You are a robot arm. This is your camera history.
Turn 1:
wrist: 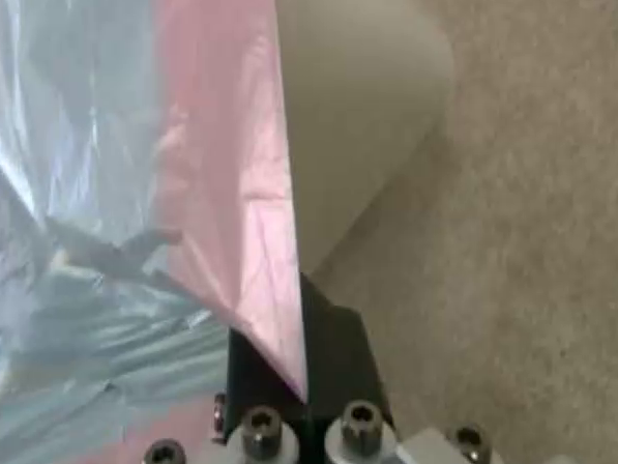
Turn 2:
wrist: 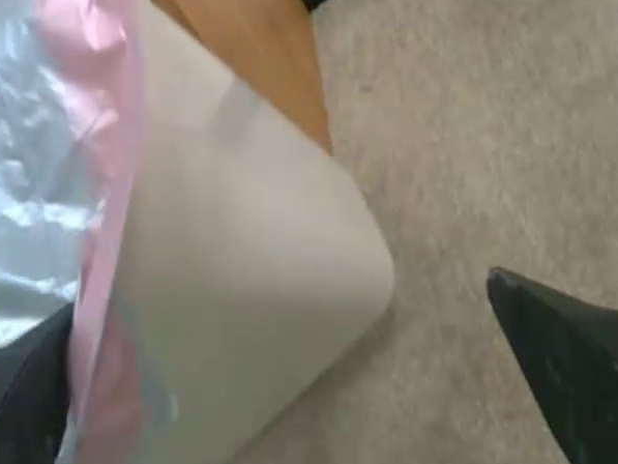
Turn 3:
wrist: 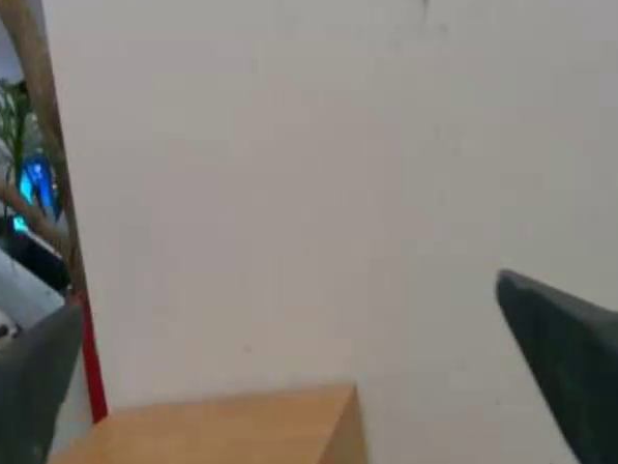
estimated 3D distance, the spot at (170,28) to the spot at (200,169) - 15.9 cm
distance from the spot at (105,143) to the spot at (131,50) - 11.8 cm
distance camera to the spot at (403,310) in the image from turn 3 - 68.8 cm
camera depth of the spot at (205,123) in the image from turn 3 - 72.4 cm
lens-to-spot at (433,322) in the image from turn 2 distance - 46.9 cm
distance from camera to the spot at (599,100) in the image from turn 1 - 43.3 cm
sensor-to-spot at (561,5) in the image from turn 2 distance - 53.1 cm
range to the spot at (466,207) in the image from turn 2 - 49.6 cm
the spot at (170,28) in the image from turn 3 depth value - 72.0 cm
